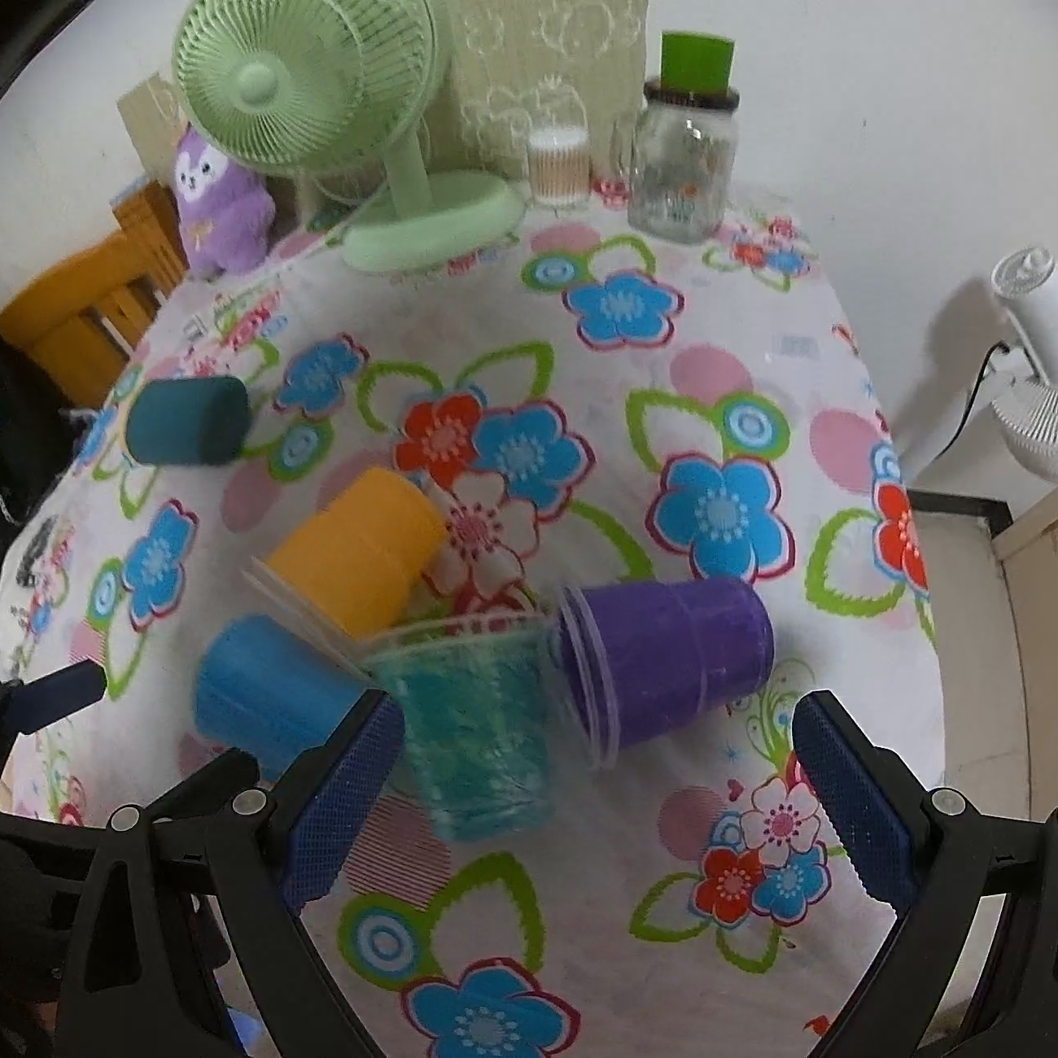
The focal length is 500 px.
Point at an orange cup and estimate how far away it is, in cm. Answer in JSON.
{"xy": [356, 545], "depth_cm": 19.1}
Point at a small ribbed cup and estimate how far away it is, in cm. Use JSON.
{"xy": [557, 165], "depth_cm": 34.0}
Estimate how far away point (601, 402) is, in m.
0.29
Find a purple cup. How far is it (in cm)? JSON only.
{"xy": [666, 653], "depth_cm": 16.6}
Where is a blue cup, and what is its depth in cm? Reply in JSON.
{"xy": [270, 692], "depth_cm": 16.2}
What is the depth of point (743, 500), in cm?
26.2
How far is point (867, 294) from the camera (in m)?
0.52
